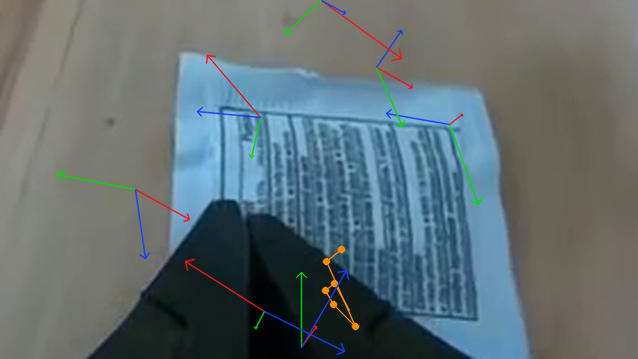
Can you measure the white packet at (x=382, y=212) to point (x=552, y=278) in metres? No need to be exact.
Approximately 0.03 m
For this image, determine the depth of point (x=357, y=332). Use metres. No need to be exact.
Approximately 0.07 m
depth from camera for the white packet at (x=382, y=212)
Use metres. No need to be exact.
Approximately 0.13 m
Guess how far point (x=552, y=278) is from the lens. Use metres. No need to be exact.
Approximately 0.14 m
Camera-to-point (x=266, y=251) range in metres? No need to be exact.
Approximately 0.09 m
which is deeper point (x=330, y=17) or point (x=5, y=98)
Point (x=330, y=17)
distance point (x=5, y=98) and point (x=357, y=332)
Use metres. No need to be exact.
Approximately 0.08 m
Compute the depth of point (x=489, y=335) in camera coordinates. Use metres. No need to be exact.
Approximately 0.13 m
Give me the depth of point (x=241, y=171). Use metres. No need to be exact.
Approximately 0.12 m
